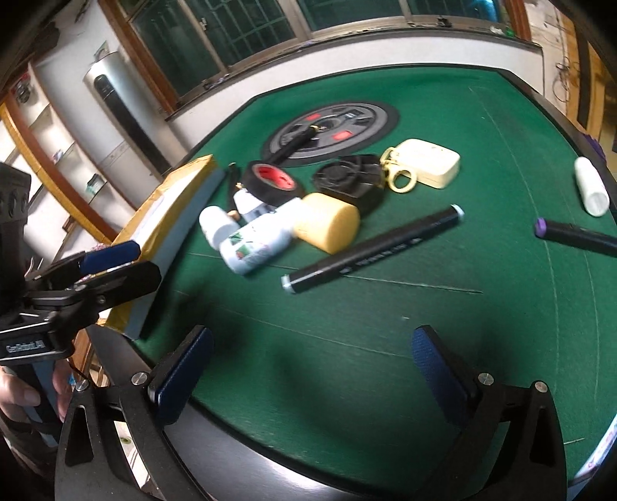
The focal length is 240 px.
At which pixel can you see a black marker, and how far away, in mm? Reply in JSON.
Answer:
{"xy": [370, 250], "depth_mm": 159}

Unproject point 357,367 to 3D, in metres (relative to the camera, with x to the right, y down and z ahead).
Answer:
(0.028, 0.063, 0.130)

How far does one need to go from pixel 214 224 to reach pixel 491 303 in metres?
0.236

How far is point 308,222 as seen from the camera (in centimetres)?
16.6

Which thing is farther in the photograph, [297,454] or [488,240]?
[488,240]

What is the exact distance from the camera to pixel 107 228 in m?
1.352

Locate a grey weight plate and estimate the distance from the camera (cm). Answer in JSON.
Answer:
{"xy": [331, 131], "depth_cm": 30.9}

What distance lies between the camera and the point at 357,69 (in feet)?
1.719

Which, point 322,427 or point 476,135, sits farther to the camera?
point 476,135

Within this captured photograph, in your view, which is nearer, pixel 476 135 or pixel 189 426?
pixel 189 426

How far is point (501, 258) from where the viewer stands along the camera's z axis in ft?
0.420

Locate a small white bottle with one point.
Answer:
(590, 185)

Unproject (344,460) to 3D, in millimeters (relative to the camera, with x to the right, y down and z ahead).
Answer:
(20, 113, 98)

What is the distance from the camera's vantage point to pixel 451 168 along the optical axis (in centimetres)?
17.0

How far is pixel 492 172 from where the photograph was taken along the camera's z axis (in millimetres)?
170

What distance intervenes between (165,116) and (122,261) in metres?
2.095

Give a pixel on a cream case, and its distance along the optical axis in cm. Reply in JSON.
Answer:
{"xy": [428, 162], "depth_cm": 18.0}

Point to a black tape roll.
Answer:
(270, 181)

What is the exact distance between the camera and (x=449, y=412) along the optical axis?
61 mm

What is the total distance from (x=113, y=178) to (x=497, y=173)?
2262 mm

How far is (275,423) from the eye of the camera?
12.4 centimetres

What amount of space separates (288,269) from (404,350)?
109mm

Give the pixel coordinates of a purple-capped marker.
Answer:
(574,235)
